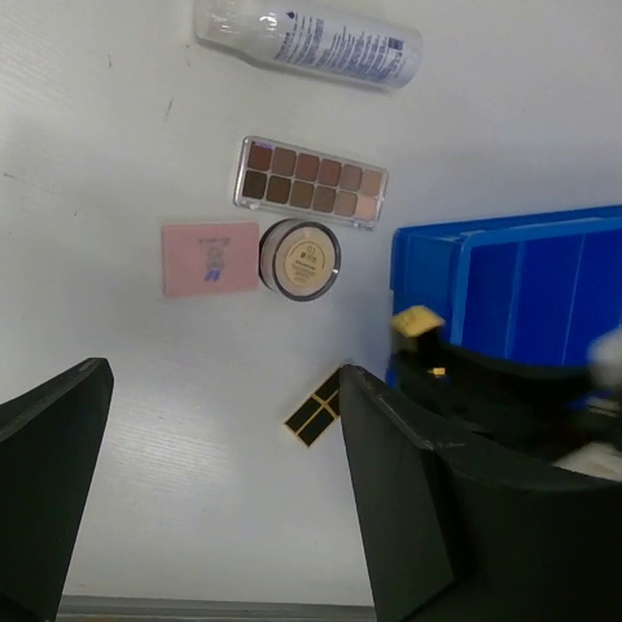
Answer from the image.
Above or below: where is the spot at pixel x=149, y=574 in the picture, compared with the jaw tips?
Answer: In the picture, the spot at pixel x=149, y=574 is below the jaw tips.
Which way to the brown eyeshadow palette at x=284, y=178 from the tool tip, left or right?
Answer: Right, judging by the image.
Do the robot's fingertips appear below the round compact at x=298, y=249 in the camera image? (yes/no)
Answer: Yes.
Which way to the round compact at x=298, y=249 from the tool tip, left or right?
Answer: Right, judging by the image.
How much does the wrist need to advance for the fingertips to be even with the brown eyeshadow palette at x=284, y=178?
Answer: Looks like 9.6 in.
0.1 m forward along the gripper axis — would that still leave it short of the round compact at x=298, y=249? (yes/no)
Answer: Yes.
